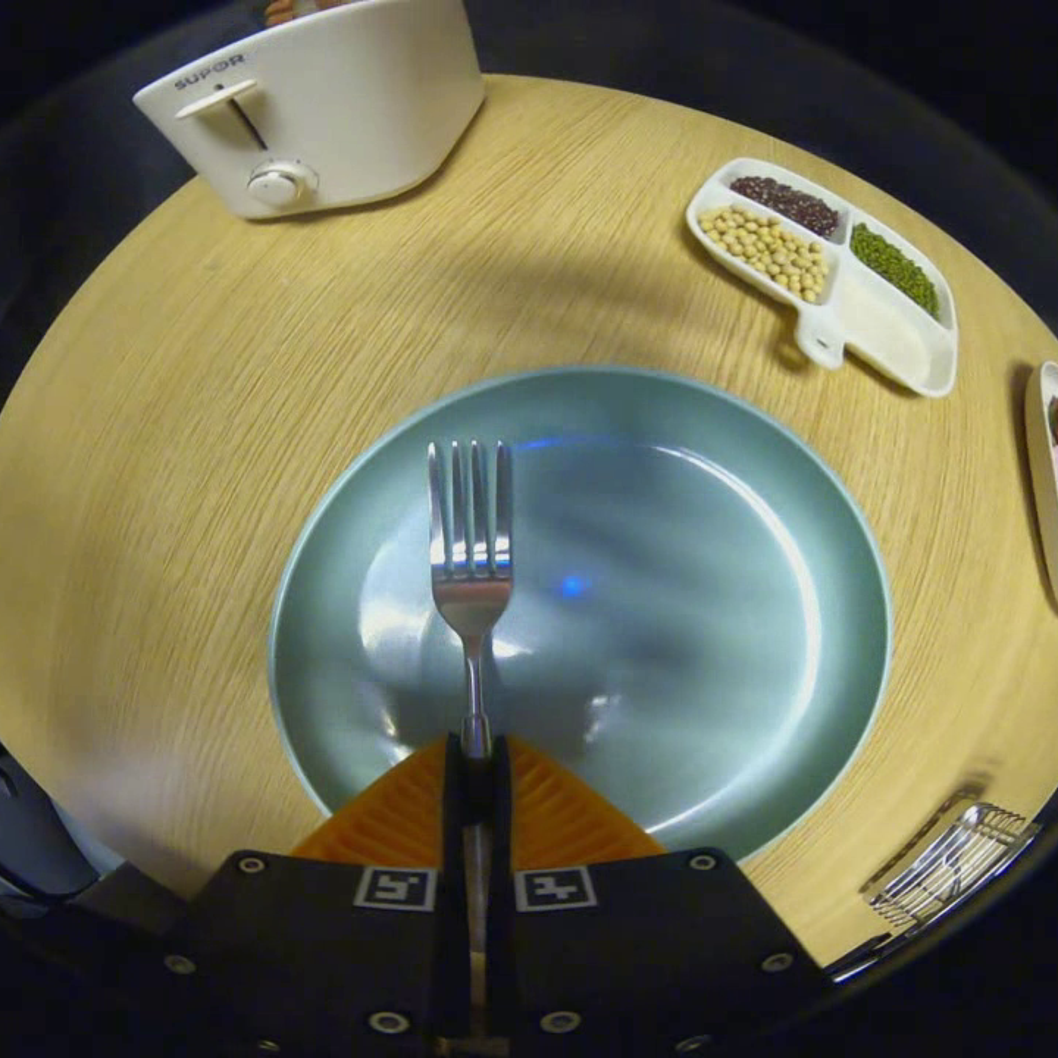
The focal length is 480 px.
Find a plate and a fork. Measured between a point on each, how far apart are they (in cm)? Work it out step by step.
Plate: at (694, 629), depth ≈ 16.1 cm
Fork: at (472, 614), depth ≈ 14.8 cm
Offset in the image plane ≈ 8.0 cm
Depth offset = 16.1 − 14.8 = 1.3 cm
Distance = √(offset in the image plane² + depth offset²) = √(8.0² + 1.3²) = 8.1 cm
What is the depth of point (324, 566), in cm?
15.3
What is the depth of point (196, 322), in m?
0.201
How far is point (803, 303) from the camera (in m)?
0.158
